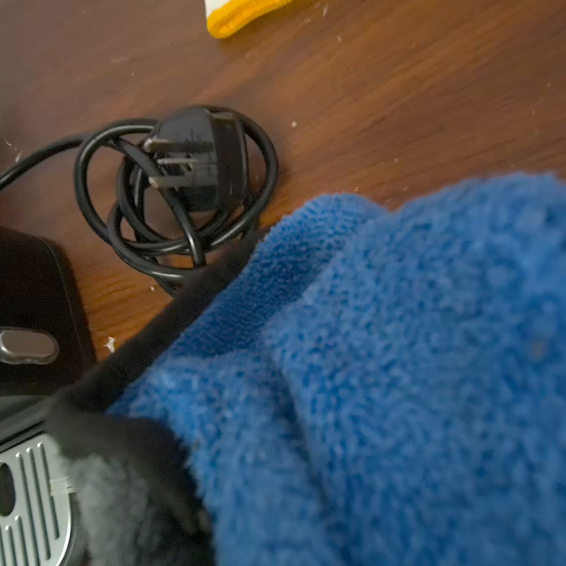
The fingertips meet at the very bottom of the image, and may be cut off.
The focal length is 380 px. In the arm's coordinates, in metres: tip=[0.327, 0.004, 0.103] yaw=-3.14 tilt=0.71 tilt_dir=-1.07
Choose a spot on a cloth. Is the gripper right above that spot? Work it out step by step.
Cloth: at (239, 12)
Going straight down, the gripper lands at: (347, 476)
Gap right in the image ≈ -0.051 m
Gap up in the image ≈ 0.224 m
Image right, in the arm's axes = (cos(yaw), sin(yaw)) = (cos(-3.14), sin(-3.14)) = (-1.000, -0.002)
Image up, in the arm's axes = (-sin(yaw), cos(yaw)) = (0.002, -1.000)
Move = gap right × image right + gap up × image up = -0.051 × (-1.000, -0.002) + 0.224 × (0.002, -1.000) = (0.051, -0.224) m
Target = tip + move = (0.327, 0.004) + (0.051, -0.224) = (0.378, -0.220) m
Length of the move = √(0.051² + (-0.224)²) = 0.230 m
Lined up (within 0.02 m)? 0.230 ≥ 0.02, so no
